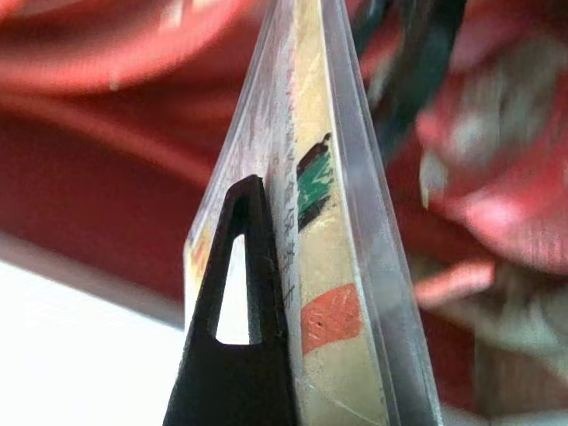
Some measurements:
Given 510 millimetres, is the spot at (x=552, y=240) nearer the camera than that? Yes.
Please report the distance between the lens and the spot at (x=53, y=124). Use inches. 13.6 inches.
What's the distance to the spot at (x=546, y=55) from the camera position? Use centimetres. 22.1 centimetres.
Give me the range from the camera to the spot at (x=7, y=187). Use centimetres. 32.6 centimetres.
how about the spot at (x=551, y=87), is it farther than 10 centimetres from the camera Yes.
